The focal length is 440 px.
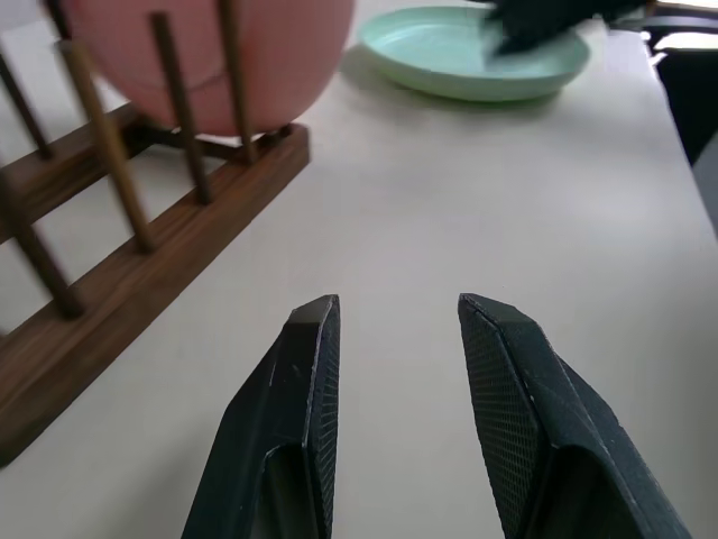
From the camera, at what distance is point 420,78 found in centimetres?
32.7

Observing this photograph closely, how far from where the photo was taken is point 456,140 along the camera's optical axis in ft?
0.96

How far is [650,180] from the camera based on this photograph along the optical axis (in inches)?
10.57

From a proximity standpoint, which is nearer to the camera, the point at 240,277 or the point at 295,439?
the point at 295,439

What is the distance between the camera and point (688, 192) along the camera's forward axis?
260 millimetres

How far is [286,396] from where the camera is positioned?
0.06m

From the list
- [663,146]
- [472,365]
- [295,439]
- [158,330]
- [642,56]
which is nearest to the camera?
[295,439]

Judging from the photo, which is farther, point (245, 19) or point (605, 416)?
point (245, 19)

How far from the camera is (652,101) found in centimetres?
35.4

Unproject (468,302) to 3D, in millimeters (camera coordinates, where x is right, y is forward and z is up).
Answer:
(23, 92, -6)

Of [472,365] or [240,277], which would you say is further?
[240,277]

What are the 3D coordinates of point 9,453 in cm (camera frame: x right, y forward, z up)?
(-10.9, 13.5, -5.6)

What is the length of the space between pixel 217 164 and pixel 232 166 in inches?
1.10

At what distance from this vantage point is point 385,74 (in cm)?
35.3

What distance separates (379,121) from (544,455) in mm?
284

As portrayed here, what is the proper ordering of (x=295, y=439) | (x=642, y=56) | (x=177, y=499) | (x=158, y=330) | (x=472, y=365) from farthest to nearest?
(x=642, y=56) → (x=158, y=330) → (x=177, y=499) → (x=472, y=365) → (x=295, y=439)

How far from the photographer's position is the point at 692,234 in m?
0.23

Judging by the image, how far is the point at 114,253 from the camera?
178 millimetres

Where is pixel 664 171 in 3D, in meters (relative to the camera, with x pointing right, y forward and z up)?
(0.193, 0.277, 0.064)

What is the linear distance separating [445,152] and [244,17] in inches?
5.79

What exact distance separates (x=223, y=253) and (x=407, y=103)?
0.20 m

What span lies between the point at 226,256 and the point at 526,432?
0.17 m

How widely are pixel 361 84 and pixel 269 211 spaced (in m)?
0.17
